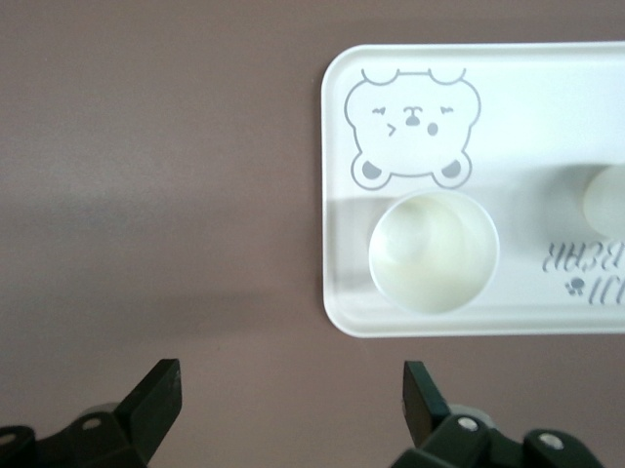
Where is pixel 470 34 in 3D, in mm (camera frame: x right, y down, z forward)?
(116, -153, 281)

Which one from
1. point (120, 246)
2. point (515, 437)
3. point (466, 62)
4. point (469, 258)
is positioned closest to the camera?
point (469, 258)

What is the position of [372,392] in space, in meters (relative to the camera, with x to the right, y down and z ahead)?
(0.049, 0.133, 0.326)

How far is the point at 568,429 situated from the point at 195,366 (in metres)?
0.33

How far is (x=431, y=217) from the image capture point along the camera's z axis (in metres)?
0.30

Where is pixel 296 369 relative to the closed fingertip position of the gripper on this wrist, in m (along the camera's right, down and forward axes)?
(-0.006, 0.049, 0.158)

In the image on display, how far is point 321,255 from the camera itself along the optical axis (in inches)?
12.08

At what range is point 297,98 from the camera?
288 millimetres

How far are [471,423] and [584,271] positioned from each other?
273 mm

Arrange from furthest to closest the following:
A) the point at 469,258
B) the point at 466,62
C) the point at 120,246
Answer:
1. the point at 120,246
2. the point at 466,62
3. the point at 469,258

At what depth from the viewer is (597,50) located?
279mm

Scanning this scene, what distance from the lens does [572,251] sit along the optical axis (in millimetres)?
306

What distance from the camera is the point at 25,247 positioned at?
30.6cm

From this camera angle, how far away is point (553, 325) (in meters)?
0.31

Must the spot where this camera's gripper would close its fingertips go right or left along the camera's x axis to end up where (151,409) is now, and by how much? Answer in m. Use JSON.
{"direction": "left", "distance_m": 0.044}

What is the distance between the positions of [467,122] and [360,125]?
0.269 ft

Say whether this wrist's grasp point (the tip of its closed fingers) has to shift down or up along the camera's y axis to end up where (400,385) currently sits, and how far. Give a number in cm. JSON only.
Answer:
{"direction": "down", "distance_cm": 6.5}

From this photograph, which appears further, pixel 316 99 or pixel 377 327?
pixel 377 327

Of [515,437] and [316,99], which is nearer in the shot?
[316,99]

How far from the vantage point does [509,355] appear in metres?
0.32

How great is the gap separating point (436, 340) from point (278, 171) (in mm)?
192

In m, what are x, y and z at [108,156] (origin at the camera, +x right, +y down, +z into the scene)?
(-0.162, -0.064, 0.294)

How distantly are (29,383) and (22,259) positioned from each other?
11.0 cm

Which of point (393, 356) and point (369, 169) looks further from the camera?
point (393, 356)

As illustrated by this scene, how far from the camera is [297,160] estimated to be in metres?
0.29

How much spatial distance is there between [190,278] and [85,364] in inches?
4.80

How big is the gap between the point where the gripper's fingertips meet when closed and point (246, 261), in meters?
0.16
